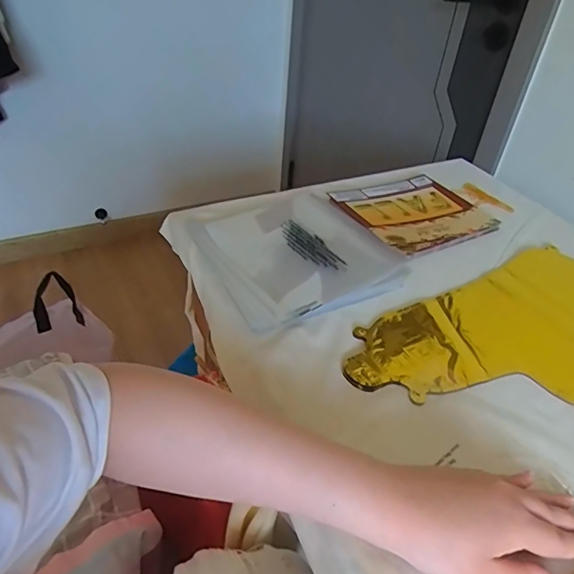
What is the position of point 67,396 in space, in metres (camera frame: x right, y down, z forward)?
(-0.145, 0.073, 0.312)

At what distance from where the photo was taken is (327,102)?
188.9cm

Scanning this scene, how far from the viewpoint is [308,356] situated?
47.3 cm

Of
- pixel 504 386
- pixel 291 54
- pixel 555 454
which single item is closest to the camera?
pixel 555 454

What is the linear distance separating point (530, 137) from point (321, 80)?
1.07m

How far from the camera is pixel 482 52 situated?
1.03 m

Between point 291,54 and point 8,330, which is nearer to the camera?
point 8,330

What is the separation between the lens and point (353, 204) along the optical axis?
0.71 metres

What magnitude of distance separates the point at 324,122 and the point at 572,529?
5.836ft

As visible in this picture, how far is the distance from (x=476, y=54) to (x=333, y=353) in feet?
2.94

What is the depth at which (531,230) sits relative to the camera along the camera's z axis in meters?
0.71

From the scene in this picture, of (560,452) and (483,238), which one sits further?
(483,238)

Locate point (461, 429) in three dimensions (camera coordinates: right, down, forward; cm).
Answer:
(15.7, 12.8, 42.4)

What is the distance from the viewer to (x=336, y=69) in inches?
71.52

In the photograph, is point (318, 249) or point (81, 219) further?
point (81, 219)

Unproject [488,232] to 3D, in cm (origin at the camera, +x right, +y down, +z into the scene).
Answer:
(29.3, -8.0, 68.3)

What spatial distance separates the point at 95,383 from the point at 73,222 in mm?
1784

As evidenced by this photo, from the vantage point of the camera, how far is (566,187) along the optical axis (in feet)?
3.22

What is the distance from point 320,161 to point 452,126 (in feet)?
2.79

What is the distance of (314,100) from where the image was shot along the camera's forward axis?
73.98 inches

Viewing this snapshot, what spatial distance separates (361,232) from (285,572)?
427mm

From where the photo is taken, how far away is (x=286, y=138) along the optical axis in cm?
203.1

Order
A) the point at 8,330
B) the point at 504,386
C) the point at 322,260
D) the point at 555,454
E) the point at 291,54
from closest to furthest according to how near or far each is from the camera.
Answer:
1. the point at 555,454
2. the point at 504,386
3. the point at 322,260
4. the point at 8,330
5. the point at 291,54
